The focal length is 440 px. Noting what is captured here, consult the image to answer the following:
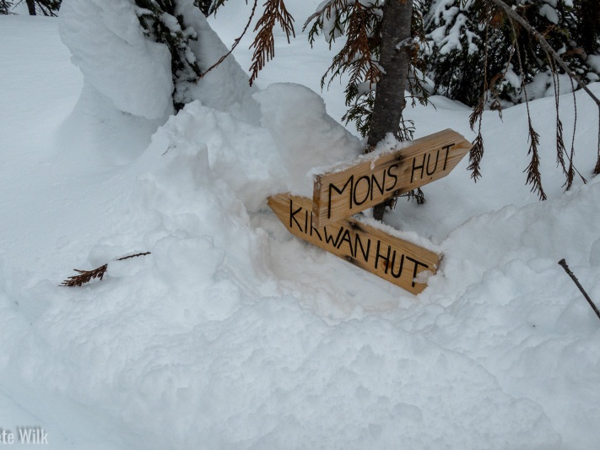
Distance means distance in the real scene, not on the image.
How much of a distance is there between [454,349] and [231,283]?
106cm

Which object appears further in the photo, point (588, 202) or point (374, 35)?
point (374, 35)

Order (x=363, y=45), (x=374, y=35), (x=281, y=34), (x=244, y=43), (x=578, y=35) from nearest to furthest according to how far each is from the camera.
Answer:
(x=363, y=45) < (x=374, y=35) < (x=578, y=35) < (x=244, y=43) < (x=281, y=34)

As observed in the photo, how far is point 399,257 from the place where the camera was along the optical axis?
257 centimetres

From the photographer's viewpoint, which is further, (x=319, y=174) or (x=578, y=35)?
(x=578, y=35)

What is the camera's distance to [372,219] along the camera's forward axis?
270 cm

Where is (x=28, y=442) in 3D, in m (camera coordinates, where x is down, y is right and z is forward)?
(0.98, -1.22, 1.98)

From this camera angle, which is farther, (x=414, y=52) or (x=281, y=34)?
(x=281, y=34)

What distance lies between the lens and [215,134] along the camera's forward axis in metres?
3.10

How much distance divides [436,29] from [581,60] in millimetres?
1920

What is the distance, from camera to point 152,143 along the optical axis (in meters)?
2.92

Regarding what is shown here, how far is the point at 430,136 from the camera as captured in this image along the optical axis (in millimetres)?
2602

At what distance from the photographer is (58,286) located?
228cm

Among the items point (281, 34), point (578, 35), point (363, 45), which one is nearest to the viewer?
point (363, 45)

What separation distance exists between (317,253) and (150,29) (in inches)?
92.7

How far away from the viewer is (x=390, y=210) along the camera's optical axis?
368cm

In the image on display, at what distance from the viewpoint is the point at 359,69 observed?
273cm

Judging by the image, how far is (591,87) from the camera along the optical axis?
4.36 meters

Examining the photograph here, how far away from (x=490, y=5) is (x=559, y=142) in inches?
39.0

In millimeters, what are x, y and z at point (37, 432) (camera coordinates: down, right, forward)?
(953, -1204, 2021)

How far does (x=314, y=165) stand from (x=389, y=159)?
0.81 meters

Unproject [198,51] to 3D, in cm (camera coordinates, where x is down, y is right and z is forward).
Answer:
(-161, -94, 409)

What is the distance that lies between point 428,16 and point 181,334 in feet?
21.4
